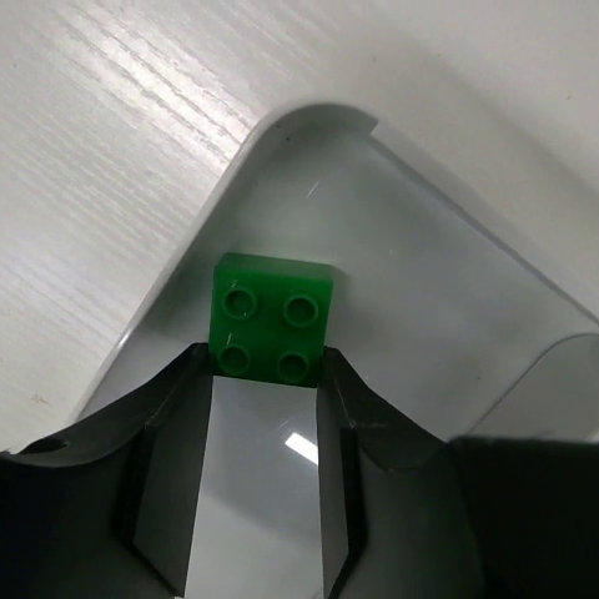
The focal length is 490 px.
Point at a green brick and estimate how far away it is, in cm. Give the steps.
Location: (272, 318)
Endpoints: (211, 312), (326, 327)
Size in the image = sqrt((326 - 211)^2 + (327 - 312)^2) = 116 px
Physical size ≈ 3.2 cm
Depth = focal length * physical size / size in the image = 490 * 3.2 / 116 = 13.5 cm
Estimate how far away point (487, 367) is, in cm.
15.4
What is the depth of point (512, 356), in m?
0.15
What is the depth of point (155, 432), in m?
0.08
